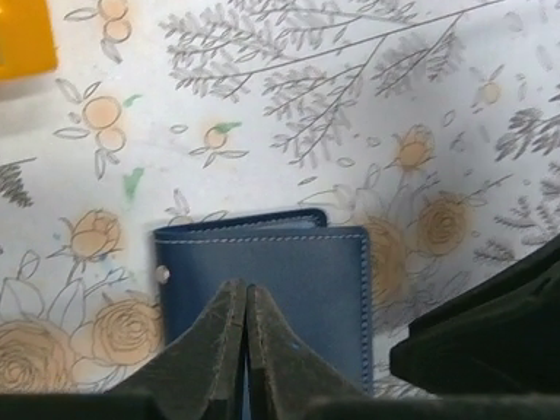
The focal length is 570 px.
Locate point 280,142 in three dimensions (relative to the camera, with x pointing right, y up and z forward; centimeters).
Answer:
(0.0, 2.7, 22.9)

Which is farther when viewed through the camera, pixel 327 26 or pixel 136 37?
pixel 327 26

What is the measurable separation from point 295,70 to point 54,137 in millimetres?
95

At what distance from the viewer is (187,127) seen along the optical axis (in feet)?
0.702

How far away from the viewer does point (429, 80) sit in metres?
0.253

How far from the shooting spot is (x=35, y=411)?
0.105 feet

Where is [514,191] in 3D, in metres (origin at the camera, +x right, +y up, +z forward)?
(0.112, 0.009, 0.280)

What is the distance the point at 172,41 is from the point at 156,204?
2.36 inches

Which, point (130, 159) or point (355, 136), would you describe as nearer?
point (130, 159)

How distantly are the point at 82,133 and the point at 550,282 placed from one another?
0.161 m

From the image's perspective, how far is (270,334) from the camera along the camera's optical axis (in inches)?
4.10

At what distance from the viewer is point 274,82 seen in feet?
0.739

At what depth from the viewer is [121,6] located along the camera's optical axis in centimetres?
20.0

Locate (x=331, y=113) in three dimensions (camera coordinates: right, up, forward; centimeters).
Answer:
(2.1, 4.0, 23.7)

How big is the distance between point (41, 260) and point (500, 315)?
0.520 ft

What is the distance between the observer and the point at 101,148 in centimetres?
20.3

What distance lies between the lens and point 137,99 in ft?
0.674

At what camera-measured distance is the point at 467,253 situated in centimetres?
27.4

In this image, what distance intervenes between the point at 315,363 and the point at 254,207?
14.0 centimetres

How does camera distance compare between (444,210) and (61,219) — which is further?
(444,210)

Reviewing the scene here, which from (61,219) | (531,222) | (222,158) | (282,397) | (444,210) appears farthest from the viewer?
(531,222)

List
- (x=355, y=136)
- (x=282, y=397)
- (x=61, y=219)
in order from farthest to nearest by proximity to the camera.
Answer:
(x=355, y=136) > (x=61, y=219) > (x=282, y=397)

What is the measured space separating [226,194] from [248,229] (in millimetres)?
17
